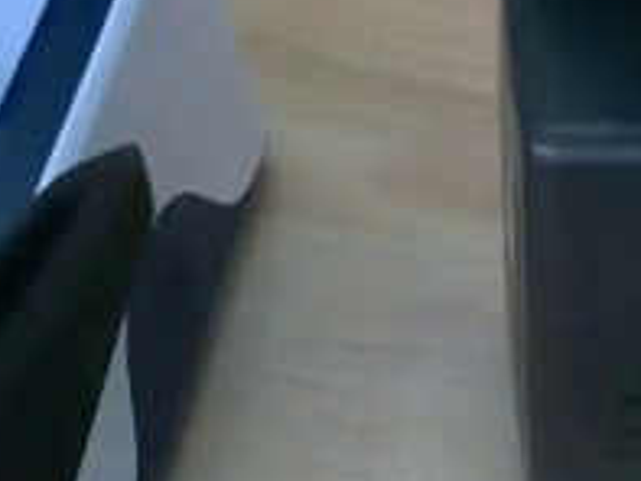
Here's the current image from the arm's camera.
[INFO] closest to lens, pixel [616, 95] or pixel [372, 1]: pixel [616, 95]
[INFO] est. distance pixel [610, 466] to pixel [616, 95] (centimetres): 5.5
[INFO] depth reading for pixel [385, 459] (centimetres): 18.4
[INFO] depth of pixel [457, 378] (centimetres): 19.1
[INFO] pixel [610, 466] depth (centimetres): 11.8
[INFO] pixel [27, 216] depth estimate (centimetres): 10.8
[INFO] pixel [8, 112] depth (centimetres): 15.2
[INFO] 3D dist pixel [385, 459] to pixel [372, 1] (centimetres): 12.6
